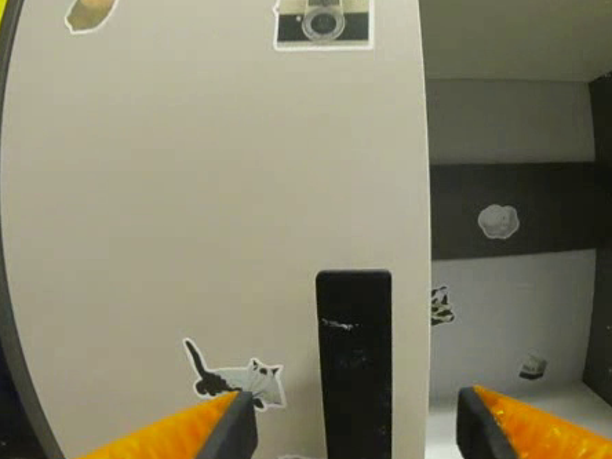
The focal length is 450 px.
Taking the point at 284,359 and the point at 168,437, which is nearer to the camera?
the point at 168,437

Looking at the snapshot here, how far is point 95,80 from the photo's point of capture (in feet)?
0.728

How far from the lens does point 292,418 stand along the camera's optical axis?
0.229 m

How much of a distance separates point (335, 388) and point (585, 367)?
0.515 meters

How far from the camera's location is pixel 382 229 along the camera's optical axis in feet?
0.681

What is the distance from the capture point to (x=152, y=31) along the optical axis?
215 millimetres

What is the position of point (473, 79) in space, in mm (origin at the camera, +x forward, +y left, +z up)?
(484, -204, 208)

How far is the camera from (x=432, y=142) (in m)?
0.503

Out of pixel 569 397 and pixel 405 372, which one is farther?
pixel 569 397

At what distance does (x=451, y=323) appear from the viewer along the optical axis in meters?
0.528

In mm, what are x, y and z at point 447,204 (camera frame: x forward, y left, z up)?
(510, -170, 32)

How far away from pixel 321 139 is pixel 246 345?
127 millimetres

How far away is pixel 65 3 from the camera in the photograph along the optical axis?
221 millimetres

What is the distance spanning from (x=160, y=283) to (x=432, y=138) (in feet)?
1.282

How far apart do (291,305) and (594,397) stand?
0.495 meters

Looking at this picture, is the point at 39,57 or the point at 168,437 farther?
the point at 39,57

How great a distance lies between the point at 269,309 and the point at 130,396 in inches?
4.67

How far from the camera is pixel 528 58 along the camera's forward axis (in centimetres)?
38.0

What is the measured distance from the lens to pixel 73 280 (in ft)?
0.777

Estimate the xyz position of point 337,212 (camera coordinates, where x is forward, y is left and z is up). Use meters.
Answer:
(0.210, -0.015, 0.009)

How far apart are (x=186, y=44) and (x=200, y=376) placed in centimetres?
20.7

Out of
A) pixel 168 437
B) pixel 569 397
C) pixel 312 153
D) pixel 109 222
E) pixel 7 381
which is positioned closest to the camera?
pixel 168 437

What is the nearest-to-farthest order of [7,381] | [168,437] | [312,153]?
[168,437] → [312,153] → [7,381]
